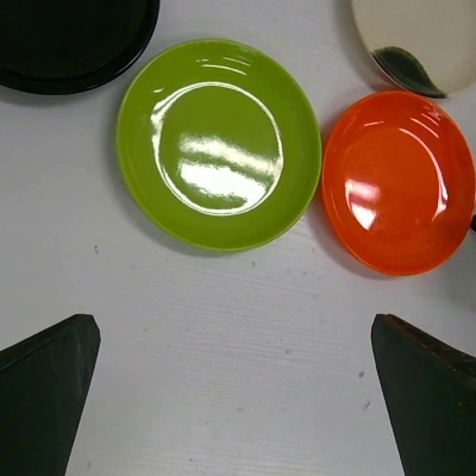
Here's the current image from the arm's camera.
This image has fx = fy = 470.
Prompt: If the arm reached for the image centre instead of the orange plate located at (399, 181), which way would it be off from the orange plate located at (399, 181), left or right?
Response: left

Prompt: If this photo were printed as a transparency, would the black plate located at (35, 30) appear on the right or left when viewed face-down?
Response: right

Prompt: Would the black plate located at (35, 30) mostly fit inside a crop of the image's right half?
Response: no

